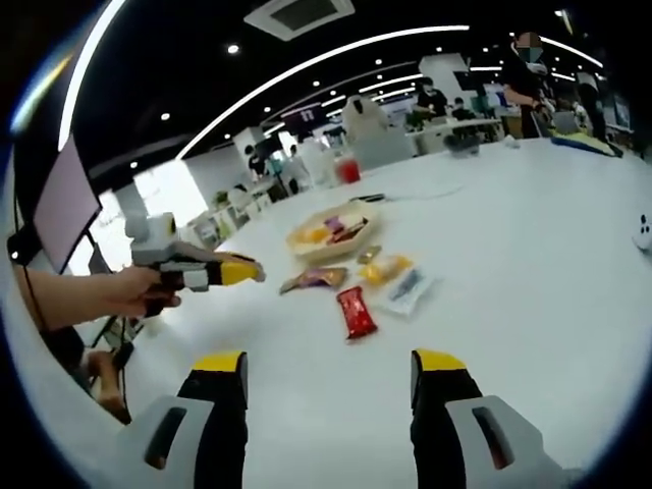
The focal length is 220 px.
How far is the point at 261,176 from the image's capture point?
412.4 centimetres

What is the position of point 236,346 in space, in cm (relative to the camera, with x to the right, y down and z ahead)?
(-13.5, 13.6, 27.1)

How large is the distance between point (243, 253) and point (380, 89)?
20.207 feet

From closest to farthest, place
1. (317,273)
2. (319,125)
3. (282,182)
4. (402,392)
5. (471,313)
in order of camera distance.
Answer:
(402,392), (471,313), (317,273), (319,125), (282,182)

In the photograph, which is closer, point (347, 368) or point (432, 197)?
point (347, 368)

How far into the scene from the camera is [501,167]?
17.61 inches

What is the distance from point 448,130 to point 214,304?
291.1cm

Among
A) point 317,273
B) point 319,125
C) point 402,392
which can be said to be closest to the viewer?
point 402,392

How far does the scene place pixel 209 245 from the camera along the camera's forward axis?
13.365 ft

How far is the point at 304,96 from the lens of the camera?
4353mm

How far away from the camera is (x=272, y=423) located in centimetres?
15.3

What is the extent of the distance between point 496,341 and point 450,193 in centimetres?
38.8

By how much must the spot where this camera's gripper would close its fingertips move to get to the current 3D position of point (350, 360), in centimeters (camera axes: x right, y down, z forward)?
(0.9, 5.1, 6.7)

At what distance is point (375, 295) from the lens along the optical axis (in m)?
0.259

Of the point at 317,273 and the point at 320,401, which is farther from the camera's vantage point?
the point at 317,273

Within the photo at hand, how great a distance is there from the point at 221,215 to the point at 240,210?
0.585 metres

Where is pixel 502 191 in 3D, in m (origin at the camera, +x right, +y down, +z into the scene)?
(0.370, -0.133, 0.340)

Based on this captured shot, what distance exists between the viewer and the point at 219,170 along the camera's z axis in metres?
4.905

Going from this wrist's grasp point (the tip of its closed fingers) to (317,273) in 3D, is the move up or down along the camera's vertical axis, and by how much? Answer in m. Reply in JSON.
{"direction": "up", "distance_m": 0.023}

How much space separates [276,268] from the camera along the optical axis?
0.444 meters

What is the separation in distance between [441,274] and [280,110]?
19.092 feet

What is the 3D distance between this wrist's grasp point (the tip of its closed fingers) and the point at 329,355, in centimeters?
9.8

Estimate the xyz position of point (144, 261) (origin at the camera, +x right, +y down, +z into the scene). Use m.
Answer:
(-0.240, 0.011, 0.201)

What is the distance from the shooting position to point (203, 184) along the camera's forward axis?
4567mm

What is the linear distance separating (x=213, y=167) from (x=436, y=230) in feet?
19.489

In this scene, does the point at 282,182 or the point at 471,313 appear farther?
the point at 282,182

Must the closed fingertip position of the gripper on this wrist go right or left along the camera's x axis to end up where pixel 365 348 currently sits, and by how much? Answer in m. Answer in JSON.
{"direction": "right", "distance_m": 0.024}
